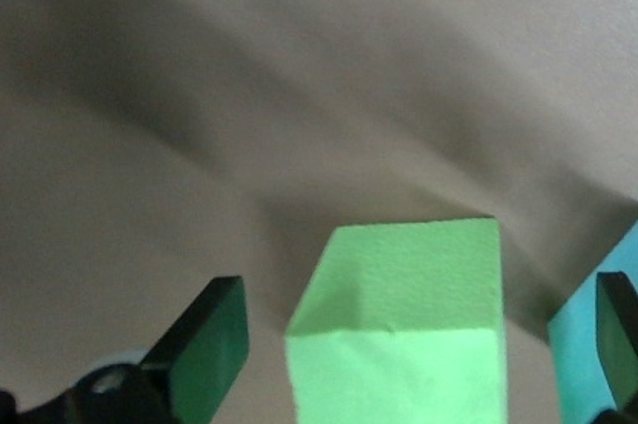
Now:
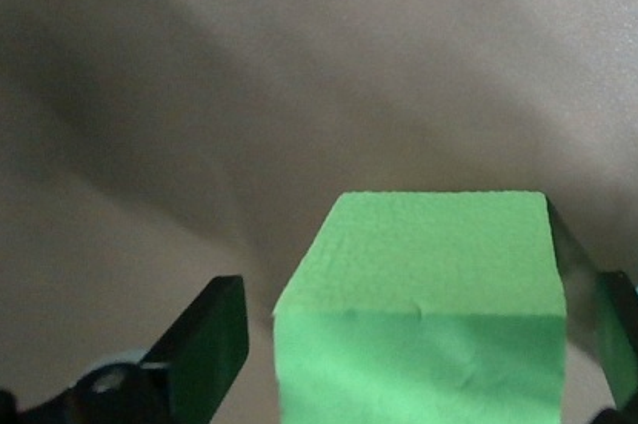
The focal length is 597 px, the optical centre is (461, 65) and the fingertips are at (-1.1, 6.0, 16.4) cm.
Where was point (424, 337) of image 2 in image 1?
[395, 350]
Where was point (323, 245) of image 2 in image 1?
[321, 277]
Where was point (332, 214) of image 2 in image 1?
[329, 247]
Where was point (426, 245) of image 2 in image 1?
[400, 273]
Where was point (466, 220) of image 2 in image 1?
[432, 248]
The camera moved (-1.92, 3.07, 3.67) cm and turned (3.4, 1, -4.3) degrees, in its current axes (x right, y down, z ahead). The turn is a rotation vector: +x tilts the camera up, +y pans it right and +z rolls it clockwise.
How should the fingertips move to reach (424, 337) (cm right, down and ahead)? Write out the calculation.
Match in image 1: (395, 350)
Lens distortion: small
With the camera's turn undone = (395, 350) rotated by (-3.4, -1, 4.3) degrees = (359, 389)
Parallax in x = 359 - 424 = -65 px
Pixels from centre = 359 - 461 = -102 px
Depth = (focal length · move right - pixels from centre · move ahead) / parallax = (597 · (-1.92) - (-102) · 3.67) / (-65) = (-1146.24 - (-374.34)) / (-65) = -771.9 / (-65) = 11.9 cm
Right of the camera = (x - centre x) · depth / focal length = (424 - 461) · 11.9 / 597 = -0.7 cm
Down from the camera = (y - centre y) · depth / focal length = (337 - 65) · 11.9 / 597 = 5.4 cm
From the fingertips = (right, down, depth) - fingertips = (-0.7, 5.4, 11.9) - (-1.1, 6.0, 16.4) = (0.4, -0.6, -4.5) cm
Is that point where the fingertips would close? maybe
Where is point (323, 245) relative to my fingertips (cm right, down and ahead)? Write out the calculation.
Match in image 1: (321, 277)
Lens distortion: small
With the camera's turn undone = (321, 277) rotated by (-3.4, -1, 4.3) degrees = (289, 307)
Parallax in y = 307 - 245 = 62 px
Pixels from centre = 307 - 65 = 242 px
Depth = (focal length · move down - pixels from centre · move ahead) / parallax = (597 · 3.07 - 242 · 3.67) / 62 = (1832.79 - 888.14) / 62 = 944.65 / 62 = 15.2 cm
Right of the camera = (x - centre x) · depth / focal length = (323 - 461) · 15.2 / 597 = -3.5 cm
Down from the camera = (y - centre y) · depth / focal length = (245 - 65) · 15.2 / 597 = 4.6 cm
From the fingertips = (right, down, depth) - fingertips = (-3.5, 4.6, 15.2) - (-1.1, 6.0, 16.4) = (-2.4, -1.4, -1.2) cm
Is that point where the fingertips would close? maybe
